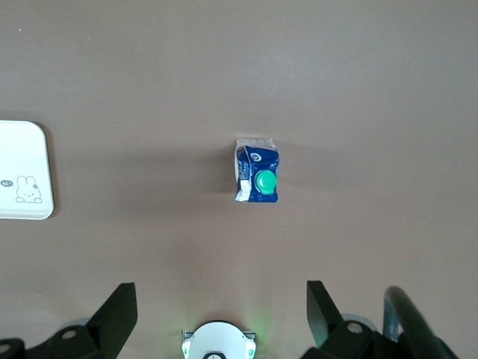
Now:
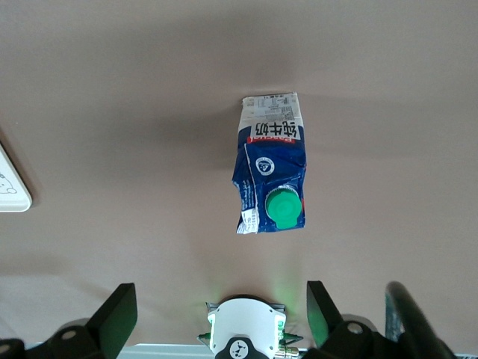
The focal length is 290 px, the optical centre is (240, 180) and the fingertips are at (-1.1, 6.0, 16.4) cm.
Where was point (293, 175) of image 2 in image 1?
[271, 162]
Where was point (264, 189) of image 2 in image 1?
[255, 170]
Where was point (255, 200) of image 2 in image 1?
[249, 174]
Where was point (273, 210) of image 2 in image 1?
[260, 180]
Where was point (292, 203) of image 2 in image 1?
[271, 177]
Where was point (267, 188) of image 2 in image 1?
[256, 170]
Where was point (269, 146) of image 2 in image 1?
[258, 149]
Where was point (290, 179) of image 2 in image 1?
[270, 165]
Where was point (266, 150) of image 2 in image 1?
[256, 150]
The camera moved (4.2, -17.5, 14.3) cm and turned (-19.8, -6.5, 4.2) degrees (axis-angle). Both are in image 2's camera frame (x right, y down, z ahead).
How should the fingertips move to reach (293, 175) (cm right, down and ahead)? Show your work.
Match in image 1: (271, 162)
Lens distortion: small
With the camera's turn undone = (271, 162) rotated by (19.8, 6.5, -4.2) degrees = (304, 49)
Shift in y = 49 − 175 = -126 px
Pixels from centre = 49 − 180 = -131 px
Depth = (focal length × move down − pixels from centre × move ahead) / shift = (290 × (-17.5) − (-131) × 14.3) / (-126) = (-5075 − (-1873.3)) / (-126) = -3201.7 / (-126) = 25.4 cm
Right of the camera = (x − centre x) × depth / focal length = (293 − 240) × 25.4 / 290 = 4.6 cm
Down from the camera = (y − centre y) × depth / focal length = (175 − 180) × 25.4 / 290 = -0.4 cm
Offset = (right, down, depth) − fingertips = (4.6, -0.4, 25.4) − (-1.1, 6.0, 16.4) = (5.7, -6.4, 9.0) cm
Is that point where the fingertips would close? no
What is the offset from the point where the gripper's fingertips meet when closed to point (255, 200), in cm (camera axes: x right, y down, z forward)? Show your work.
Match in image 1: (249, 174)
Lens distortion: small
With the camera's turn undone = (249, 174) rotated by (19.8, 6.5, -4.2) degrees = (280, 66)
Shift in y = 66 − 200 = -134 px
Pixels from centre = 66 − 180 = -114 px
Depth = (focal length × move down − pixels from centre × move ahead) / shift = (290 × (-17.5) − (-114) × 14.3) / (-134) = (-5075 − (-1630.2)) / (-134) = -3444.8 / (-134) = 25.7 cm
Right of the camera = (x − centre x) × depth / focal length = (255 − 240) × 25.7 / 290 = 1.3 cm
Down from the camera = (y − centre y) × depth / focal length = (200 − 180) × 25.7 / 290 = 1.8 cm
Offset = (right, down, depth) − fingertips = (1.3, 1.8, 25.7) − (-1.1, 6.0, 16.4) = (2.4, -4.2, 9.3) cm
Is that point where the fingertips would close? no
